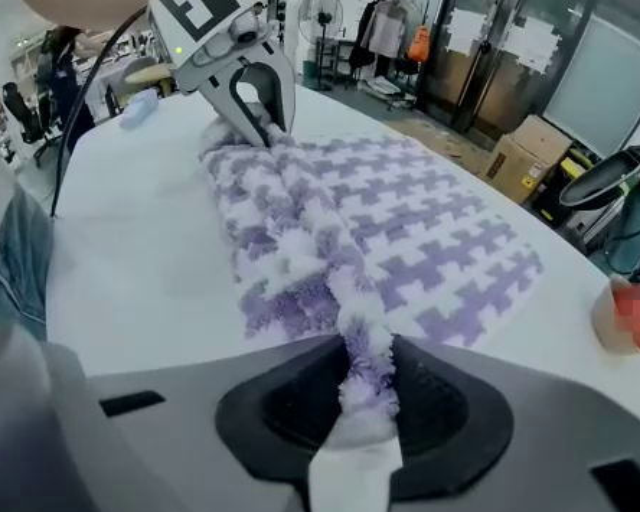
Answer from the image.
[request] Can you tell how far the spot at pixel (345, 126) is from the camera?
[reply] Approx. 0.373 m.
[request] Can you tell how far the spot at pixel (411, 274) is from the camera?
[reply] Approx. 0.186 m.
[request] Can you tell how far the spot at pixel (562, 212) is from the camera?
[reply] Approx. 1.202 m.
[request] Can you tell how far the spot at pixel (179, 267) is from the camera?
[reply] Approx. 0.190 m.
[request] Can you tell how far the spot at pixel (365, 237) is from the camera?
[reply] Approx. 0.209 m.
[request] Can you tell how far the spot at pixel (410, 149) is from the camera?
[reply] Approx. 0.327 m.
